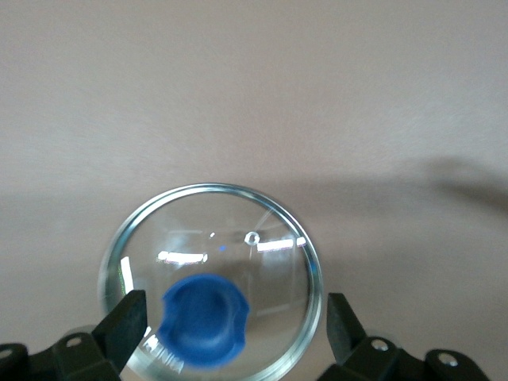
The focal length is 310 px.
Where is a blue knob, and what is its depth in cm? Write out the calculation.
Location: (202, 329)
Edges: (163, 315), (245, 326)
Size in the image = √((245 − 163)² + (326 − 315)²) = 83 px
Physical size ≈ 5.3 cm
Distance from the camera = focal length × physical size ÷ size in the image = 310 × 5.3 ÷ 83 = 19.8 cm
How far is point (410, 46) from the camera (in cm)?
24.1
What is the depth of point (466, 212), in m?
0.253
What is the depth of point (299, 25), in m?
0.236
